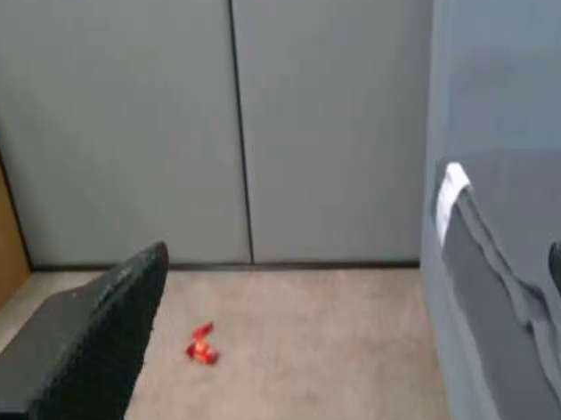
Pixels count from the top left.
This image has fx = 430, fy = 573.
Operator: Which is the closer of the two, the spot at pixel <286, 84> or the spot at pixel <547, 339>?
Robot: spot at pixel <547, 339>
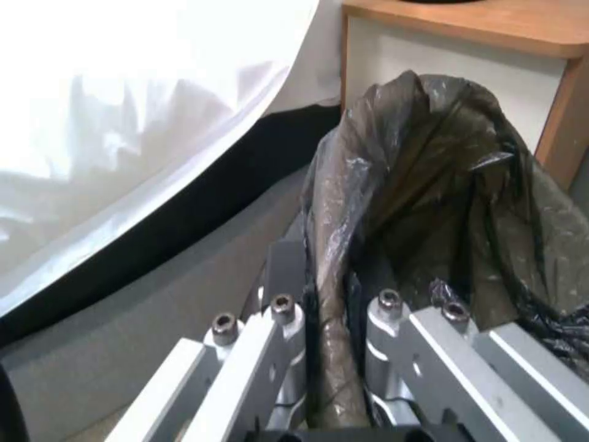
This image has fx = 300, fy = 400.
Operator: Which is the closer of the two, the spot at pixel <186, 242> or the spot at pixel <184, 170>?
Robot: spot at pixel <184, 170>
